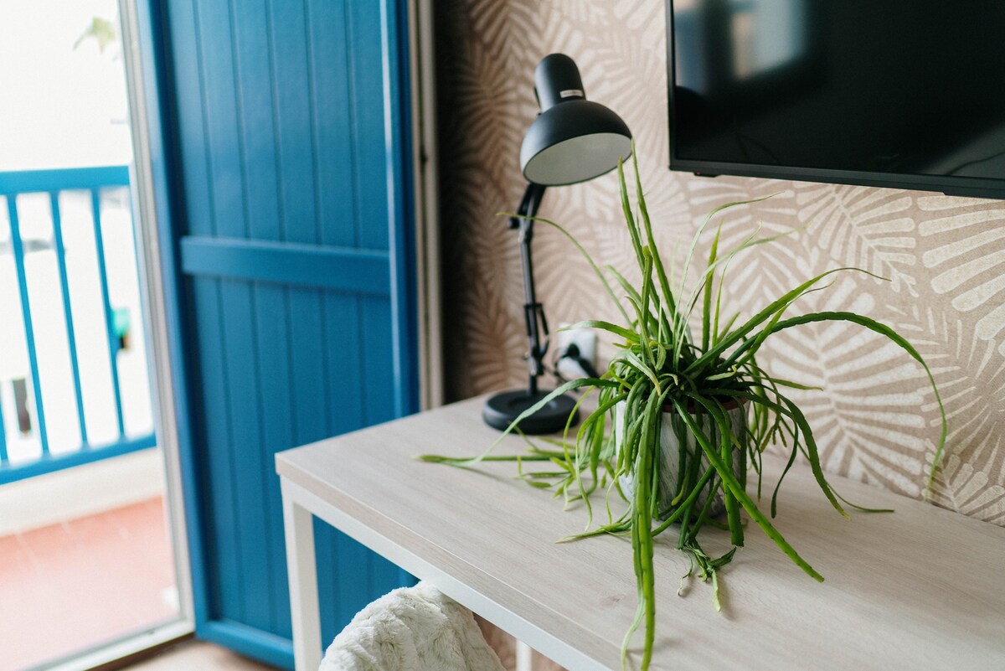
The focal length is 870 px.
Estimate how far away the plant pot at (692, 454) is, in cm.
109.5
